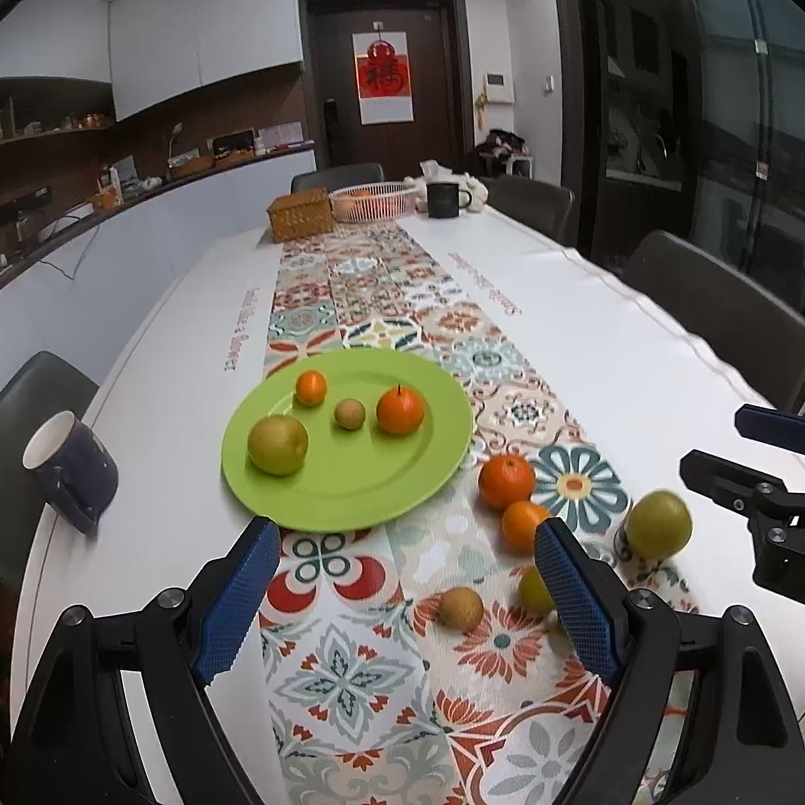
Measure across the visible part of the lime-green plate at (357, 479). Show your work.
True size ~ 21.5 cm
Opposite edges: (221, 462), (472, 416)
Size in the image = sqrt((472 - 221)**2 + (462 - 416)**2) = 255 px
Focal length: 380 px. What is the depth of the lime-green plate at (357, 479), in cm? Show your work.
Depth = focal length * true size / size in the image = 380 * 21.5 / 255 = 32.0 cm
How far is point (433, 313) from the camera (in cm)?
49.5
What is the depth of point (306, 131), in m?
1.63
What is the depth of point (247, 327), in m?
0.52
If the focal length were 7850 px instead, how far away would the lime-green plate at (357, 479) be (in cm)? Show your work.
Depth = focal length * true size / size in the image = 7850 * 21.5 / 255 = 661.9 cm
